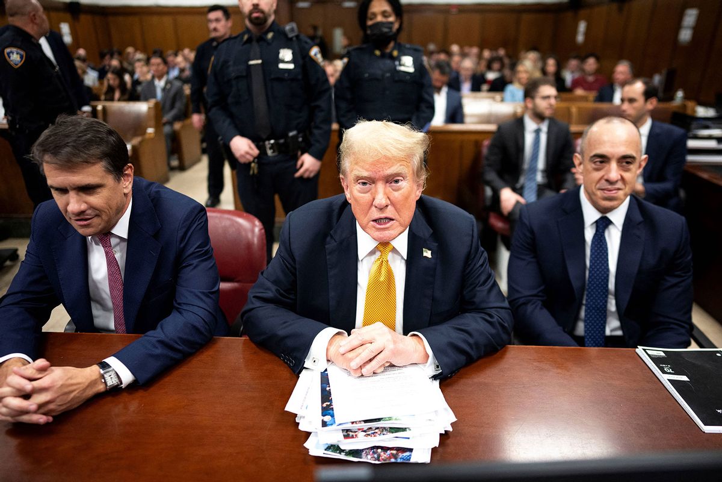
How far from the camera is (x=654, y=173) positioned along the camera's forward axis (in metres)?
3.16

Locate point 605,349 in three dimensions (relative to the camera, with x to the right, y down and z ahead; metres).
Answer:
(0.69, 0.31, 1.31)

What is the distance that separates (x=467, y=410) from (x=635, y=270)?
97 cm

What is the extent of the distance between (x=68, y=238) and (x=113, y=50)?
37.0 feet

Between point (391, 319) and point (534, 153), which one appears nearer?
point (391, 319)

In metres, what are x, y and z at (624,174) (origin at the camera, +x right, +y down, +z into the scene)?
(0.98, -0.25, 1.73)

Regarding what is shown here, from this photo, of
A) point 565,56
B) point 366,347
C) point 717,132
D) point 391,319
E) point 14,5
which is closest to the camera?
point 366,347

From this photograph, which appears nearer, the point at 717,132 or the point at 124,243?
the point at 124,243

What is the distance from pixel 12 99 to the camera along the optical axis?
3217 millimetres

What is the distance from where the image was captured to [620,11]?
396 inches

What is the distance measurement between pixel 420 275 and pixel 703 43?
8576 millimetres

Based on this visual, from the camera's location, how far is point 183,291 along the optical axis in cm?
147

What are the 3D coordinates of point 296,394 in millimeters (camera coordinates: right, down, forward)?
(-155, 368, 1108)

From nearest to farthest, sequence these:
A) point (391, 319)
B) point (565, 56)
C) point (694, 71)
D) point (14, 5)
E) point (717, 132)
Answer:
1. point (391, 319)
2. point (14, 5)
3. point (717, 132)
4. point (694, 71)
5. point (565, 56)

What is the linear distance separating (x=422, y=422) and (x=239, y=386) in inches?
18.4

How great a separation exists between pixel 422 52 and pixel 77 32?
1259cm

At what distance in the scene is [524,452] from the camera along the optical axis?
3.15 ft

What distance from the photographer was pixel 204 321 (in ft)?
4.52

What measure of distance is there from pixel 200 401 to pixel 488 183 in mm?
2701

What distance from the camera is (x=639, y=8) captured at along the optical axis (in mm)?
9297

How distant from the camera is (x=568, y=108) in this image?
16.8ft

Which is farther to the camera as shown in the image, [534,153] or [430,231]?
[534,153]

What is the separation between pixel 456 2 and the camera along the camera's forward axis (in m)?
13.5
